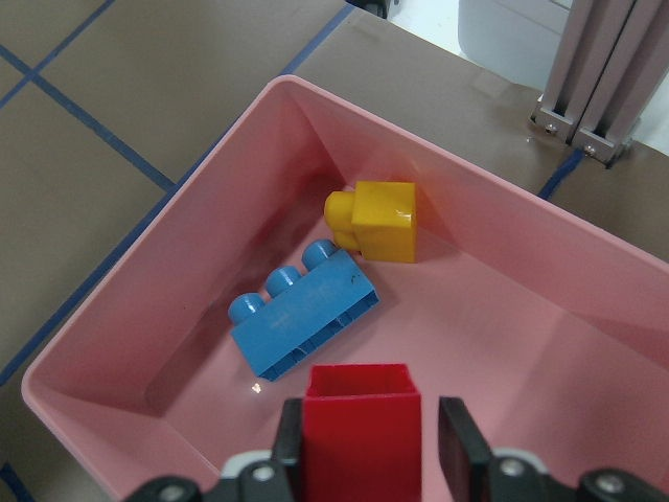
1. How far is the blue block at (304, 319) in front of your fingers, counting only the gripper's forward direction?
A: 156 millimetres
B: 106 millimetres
A
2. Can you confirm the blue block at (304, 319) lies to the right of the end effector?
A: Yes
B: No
B
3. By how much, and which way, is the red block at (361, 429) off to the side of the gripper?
5 millimetres to the left
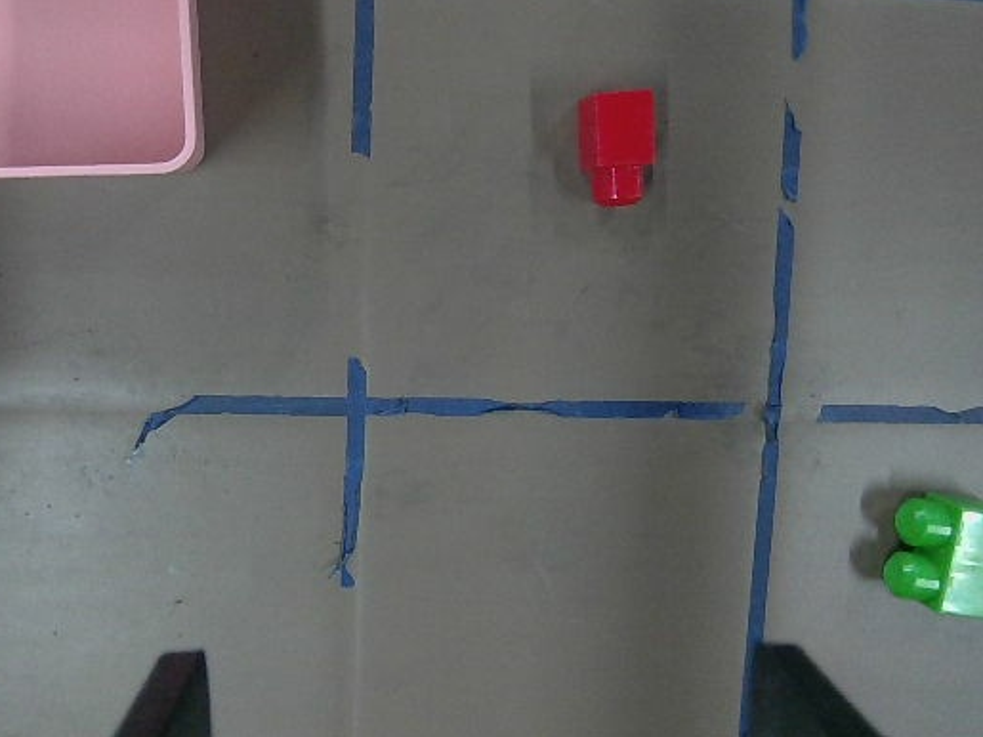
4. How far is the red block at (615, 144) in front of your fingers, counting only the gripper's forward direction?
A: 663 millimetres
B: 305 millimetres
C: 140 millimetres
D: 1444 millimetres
B
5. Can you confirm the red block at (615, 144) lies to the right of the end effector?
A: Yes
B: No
A
